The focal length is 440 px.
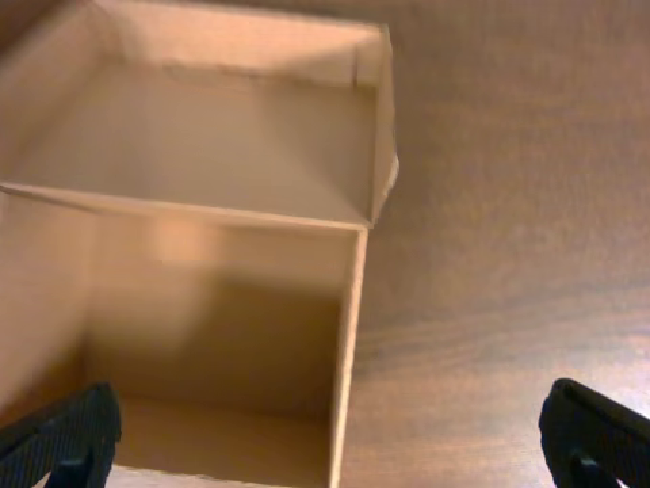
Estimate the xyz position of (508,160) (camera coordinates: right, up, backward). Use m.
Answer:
(0.134, 0.061, -0.315)

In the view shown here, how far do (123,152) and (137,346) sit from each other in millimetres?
148

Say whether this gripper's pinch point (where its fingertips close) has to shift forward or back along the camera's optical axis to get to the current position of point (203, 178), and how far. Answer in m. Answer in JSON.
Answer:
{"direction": "forward", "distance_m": 0.140}

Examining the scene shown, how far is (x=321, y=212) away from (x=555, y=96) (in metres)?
0.215

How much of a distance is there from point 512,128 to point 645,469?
293 mm

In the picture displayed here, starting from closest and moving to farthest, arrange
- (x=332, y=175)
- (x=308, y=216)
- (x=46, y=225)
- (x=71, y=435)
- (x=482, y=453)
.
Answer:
(x=71, y=435)
(x=308, y=216)
(x=332, y=175)
(x=46, y=225)
(x=482, y=453)

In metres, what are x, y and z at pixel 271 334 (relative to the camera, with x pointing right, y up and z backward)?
(-0.038, -0.065, -0.318)

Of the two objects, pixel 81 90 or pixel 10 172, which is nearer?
pixel 10 172

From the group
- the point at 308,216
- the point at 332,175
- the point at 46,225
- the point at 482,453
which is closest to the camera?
the point at 308,216

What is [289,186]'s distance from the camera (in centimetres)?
23.4

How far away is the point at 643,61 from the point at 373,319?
0.902 ft

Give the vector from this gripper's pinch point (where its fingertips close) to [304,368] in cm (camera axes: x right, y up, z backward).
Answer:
(-1.7, -5.5, -22.2)

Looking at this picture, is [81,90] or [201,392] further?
[201,392]

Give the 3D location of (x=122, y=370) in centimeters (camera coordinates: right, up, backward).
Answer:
(-14.6, -9.2, -32.1)

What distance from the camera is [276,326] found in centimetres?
31.8

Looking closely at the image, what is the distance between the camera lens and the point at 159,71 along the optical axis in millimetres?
304

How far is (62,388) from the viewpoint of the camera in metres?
0.297

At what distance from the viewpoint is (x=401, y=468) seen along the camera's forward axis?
0.314m

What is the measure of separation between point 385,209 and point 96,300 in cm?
22.0

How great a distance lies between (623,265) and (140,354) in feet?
1.171

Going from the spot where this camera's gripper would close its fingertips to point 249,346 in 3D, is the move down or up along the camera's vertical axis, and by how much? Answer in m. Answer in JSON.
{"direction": "down", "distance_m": 0.040}

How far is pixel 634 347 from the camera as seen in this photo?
0.310 m

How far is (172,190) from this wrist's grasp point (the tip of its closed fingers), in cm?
16.8

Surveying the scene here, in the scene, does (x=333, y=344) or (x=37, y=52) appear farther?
(x=333, y=344)

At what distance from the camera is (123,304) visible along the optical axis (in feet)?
1.056

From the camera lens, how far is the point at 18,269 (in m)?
0.247

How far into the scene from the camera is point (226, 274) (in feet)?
1.050
